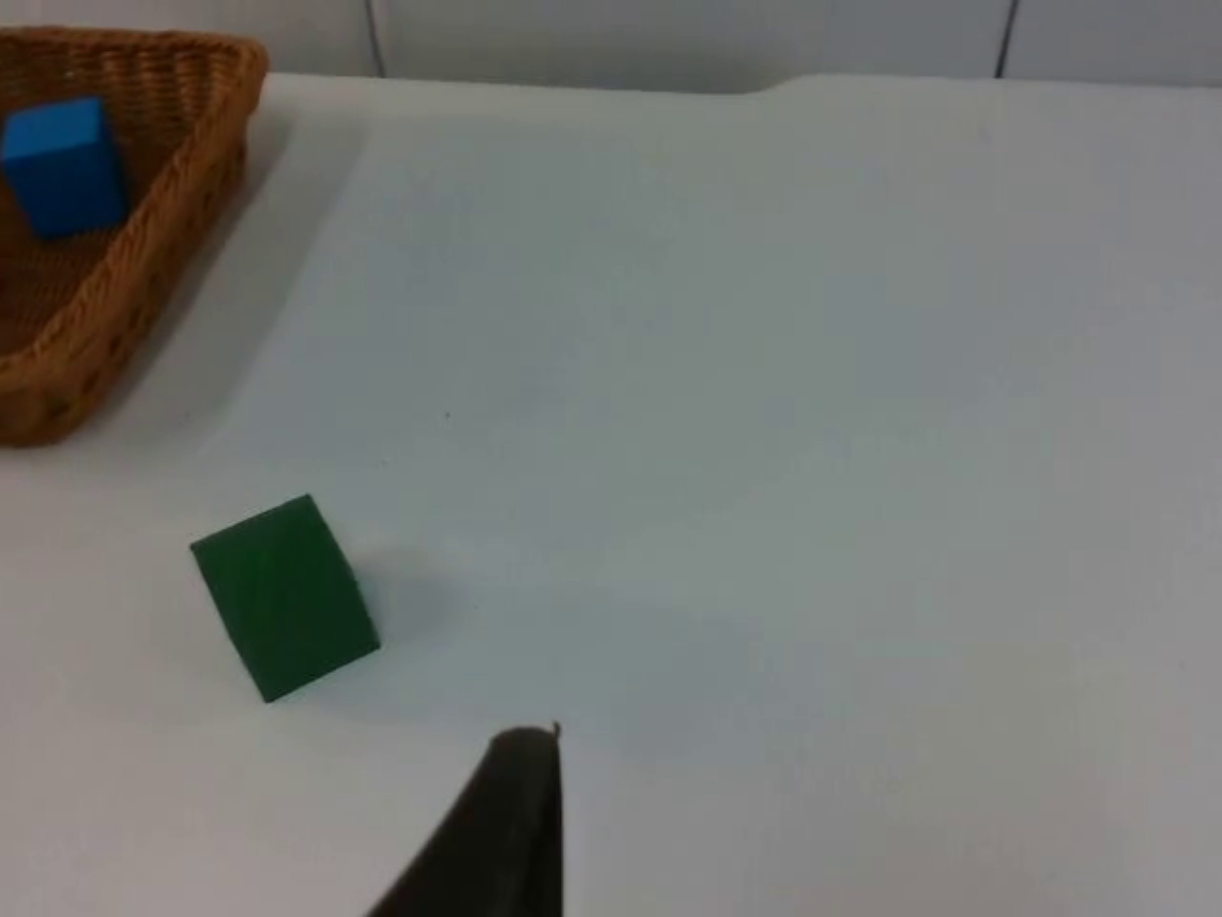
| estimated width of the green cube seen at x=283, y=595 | 4.9 cm. |
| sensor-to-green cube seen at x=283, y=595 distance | 43.2 cm. |
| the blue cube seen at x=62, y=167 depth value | 61.7 cm. |
